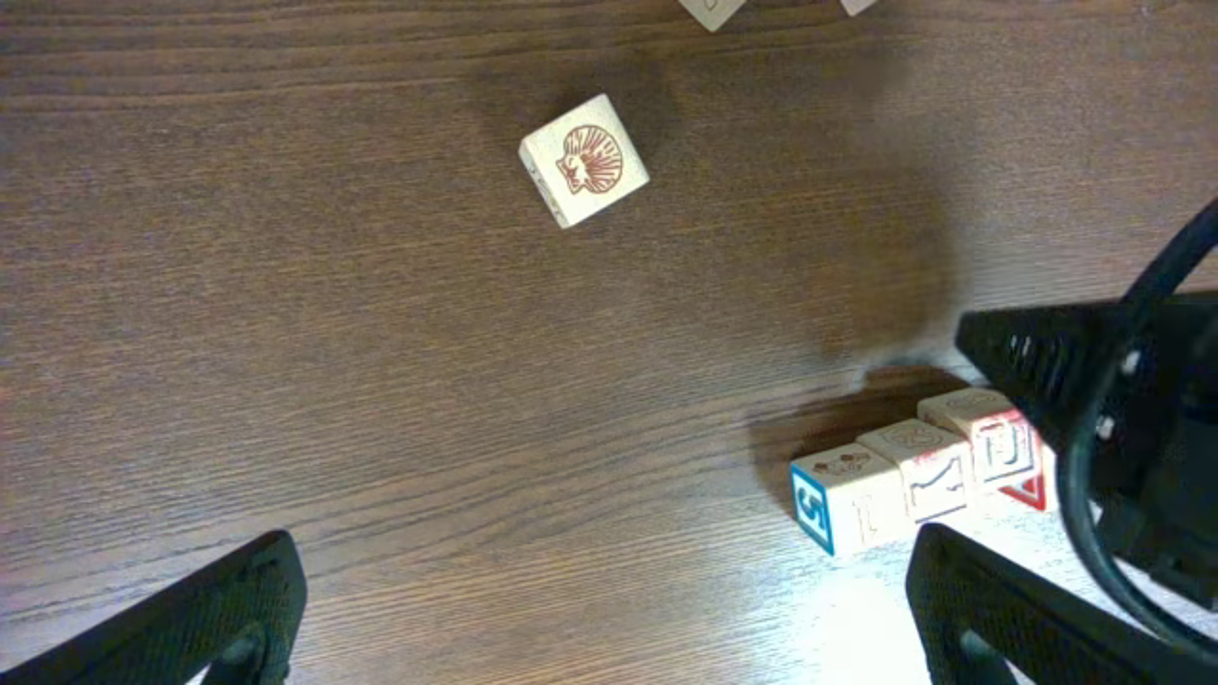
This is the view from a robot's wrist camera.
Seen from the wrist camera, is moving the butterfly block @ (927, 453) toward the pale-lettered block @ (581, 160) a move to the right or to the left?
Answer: Left
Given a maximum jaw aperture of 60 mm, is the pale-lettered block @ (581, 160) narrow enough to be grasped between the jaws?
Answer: Yes
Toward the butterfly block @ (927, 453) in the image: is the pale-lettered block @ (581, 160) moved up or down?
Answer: Down
